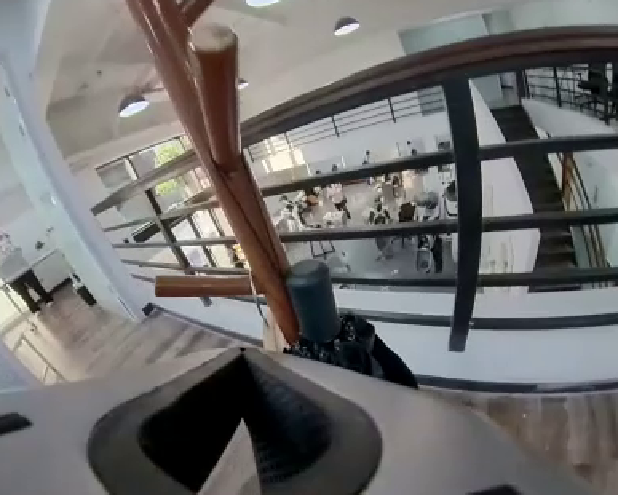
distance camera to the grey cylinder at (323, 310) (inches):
7.5
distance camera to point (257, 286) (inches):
7.8
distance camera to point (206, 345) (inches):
50.7
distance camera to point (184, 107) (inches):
5.1
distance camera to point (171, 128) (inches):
188.2
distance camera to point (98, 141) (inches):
129.9
